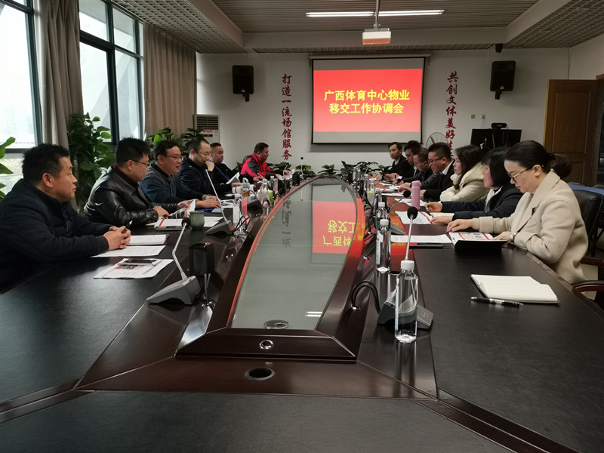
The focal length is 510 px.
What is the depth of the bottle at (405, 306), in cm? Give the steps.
Opposite edges: (407, 259), (405, 343)
Real size across the line of sight ≈ 20.4 cm
Size in pixels = √((407 − 405)² + (343 − 259)²) = 84 px
Depth = focal length × real size / size in pixels = 510 × 20.4 / 84 = 123.9 cm
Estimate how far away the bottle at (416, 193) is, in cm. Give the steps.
Opposite edges: (416, 180), (415, 208)
Real size across the line of sight ≈ 20.6 cm
Size in pixels = √((416 − 415)² + (208 − 180)²) = 28 px
Depth = focal length × real size / size in pixels = 510 × 20.6 / 28 = 375.2 cm
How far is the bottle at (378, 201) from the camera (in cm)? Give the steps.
Opposite edges: (376, 187), (377, 211)
Real size across the line of sight ≈ 15.8 cm
Size in pixels = √((377 − 376)² + (211 − 187)²) = 24 px
Depth = focal length × real size / size in pixels = 510 × 15.8 / 24 = 335.8 cm
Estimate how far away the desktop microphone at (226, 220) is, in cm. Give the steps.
Opposite edges: (207, 169), (208, 234)
Real size across the line of sight ≈ 36.3 cm
Size in pixels = √((208 − 207)² + (234 − 169)²) = 65 px
Depth = focal length × real size / size in pixels = 510 × 36.3 / 65 = 284.8 cm
